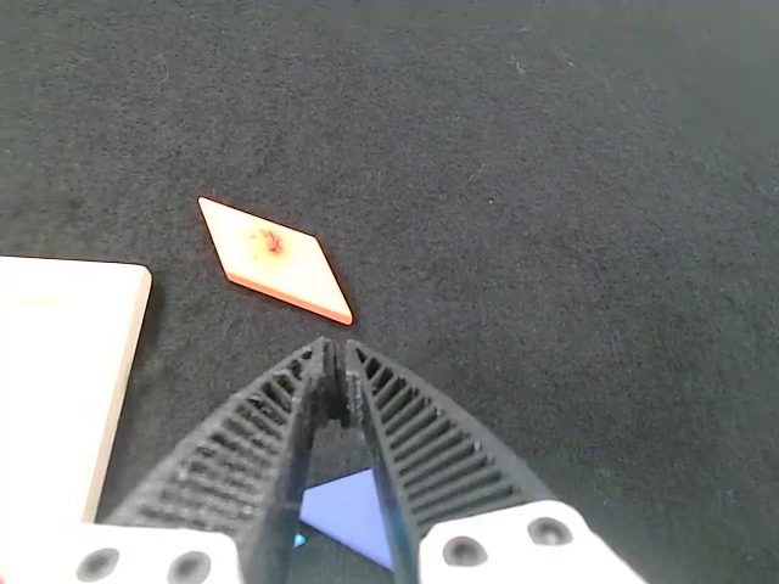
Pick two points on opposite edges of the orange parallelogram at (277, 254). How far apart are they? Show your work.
Real span: about 2.6 cm
Edges: (263, 292), (288, 228)
Span in pixels = sqrt((288 - 263)^2 + (292 - 228)^2) = 69 px
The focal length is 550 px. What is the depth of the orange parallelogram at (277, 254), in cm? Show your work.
Distance from the camera = focal length * real span / span in pixels = 550 * 2.6 / 69 = 20.7 cm
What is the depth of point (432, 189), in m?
0.23
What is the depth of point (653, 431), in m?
0.19
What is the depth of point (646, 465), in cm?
18.3
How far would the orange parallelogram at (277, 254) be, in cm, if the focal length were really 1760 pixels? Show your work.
Distance from the camera = focal length * real span / span in pixels = 1760 * 2.6 / 69 = 66.3 cm
